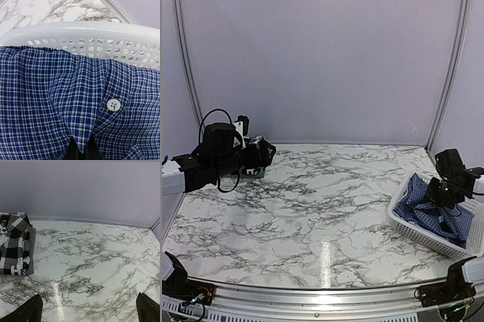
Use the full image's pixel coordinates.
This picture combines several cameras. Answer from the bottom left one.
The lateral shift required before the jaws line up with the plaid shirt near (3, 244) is 24.5cm left.
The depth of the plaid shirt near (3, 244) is 26.7cm.
